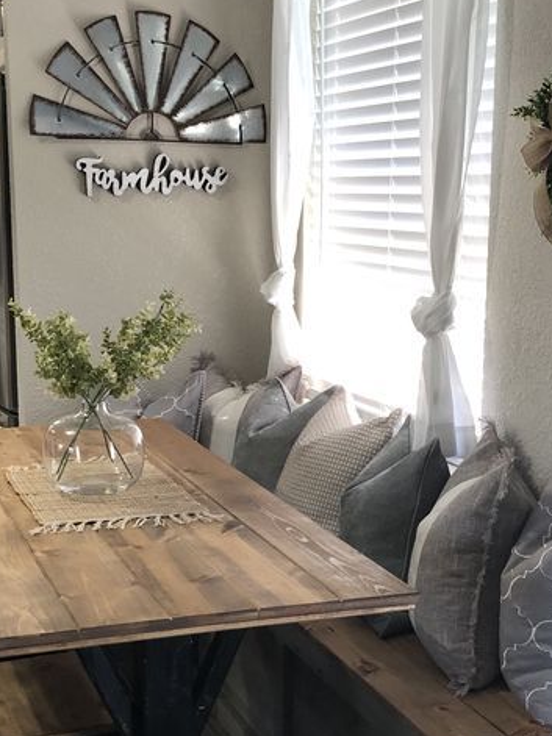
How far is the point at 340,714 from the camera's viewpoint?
281 centimetres

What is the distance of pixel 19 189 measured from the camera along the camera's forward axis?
4267 millimetres

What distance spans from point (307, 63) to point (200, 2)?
0.48 m

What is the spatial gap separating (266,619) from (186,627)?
0.15m

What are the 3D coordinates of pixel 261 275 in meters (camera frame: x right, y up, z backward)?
(-0.05, 0.32, -4.59)

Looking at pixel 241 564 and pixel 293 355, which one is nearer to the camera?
pixel 241 564

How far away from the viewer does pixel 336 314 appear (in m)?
4.17

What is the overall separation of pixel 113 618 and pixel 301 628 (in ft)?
3.01

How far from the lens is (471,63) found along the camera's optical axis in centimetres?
305

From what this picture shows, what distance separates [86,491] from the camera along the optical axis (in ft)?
9.64

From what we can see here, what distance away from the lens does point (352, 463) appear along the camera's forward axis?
3331 millimetres

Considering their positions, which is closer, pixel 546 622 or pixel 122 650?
pixel 546 622

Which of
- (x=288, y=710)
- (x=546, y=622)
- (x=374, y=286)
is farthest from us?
(x=374, y=286)

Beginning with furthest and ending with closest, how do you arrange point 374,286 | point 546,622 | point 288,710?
point 374,286 > point 288,710 > point 546,622

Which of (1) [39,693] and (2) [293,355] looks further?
(2) [293,355]

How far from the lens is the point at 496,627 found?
2566 millimetres

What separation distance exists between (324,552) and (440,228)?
1.01 metres

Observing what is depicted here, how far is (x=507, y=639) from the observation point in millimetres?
2465

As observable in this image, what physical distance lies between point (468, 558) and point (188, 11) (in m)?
2.50

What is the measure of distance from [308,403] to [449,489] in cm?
96

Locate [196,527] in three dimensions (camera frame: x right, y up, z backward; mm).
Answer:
(-168, -338, -2690)

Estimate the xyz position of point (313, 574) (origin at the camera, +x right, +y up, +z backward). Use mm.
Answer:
(70, -385, -2367)

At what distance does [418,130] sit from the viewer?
11.6ft
